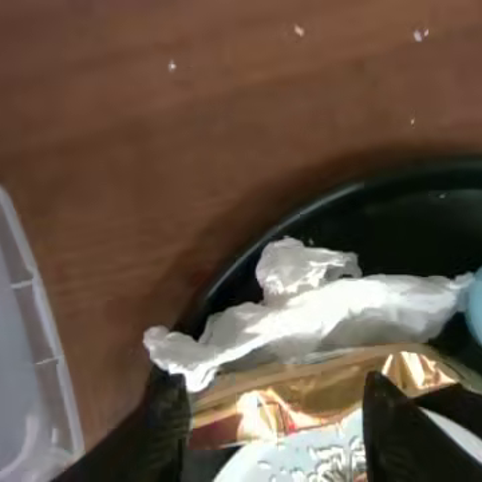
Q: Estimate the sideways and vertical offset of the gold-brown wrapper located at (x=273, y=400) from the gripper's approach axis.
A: left 2 mm, down 73 mm
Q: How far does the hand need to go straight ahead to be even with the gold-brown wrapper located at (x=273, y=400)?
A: 69 mm
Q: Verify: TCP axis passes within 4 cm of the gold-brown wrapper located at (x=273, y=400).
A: no
